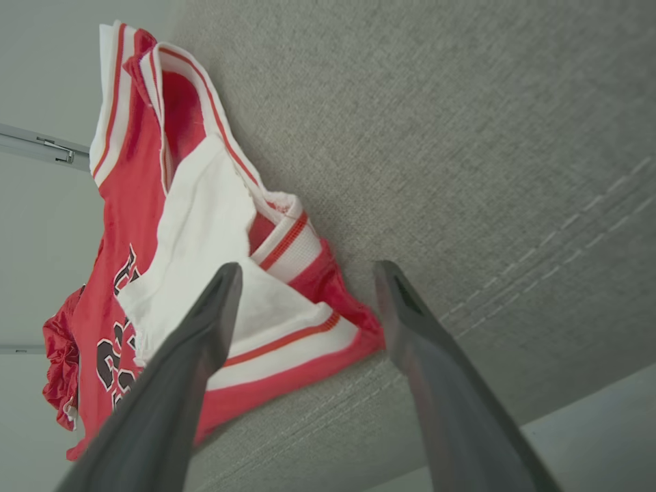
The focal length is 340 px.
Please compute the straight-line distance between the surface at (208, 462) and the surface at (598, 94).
265 mm
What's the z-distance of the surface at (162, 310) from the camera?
191 mm
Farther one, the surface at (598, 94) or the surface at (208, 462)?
the surface at (208, 462)
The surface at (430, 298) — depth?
115 mm
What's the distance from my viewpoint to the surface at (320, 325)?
119 mm
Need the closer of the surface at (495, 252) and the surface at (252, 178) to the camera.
the surface at (495, 252)
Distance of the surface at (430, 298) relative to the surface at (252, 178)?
86 mm
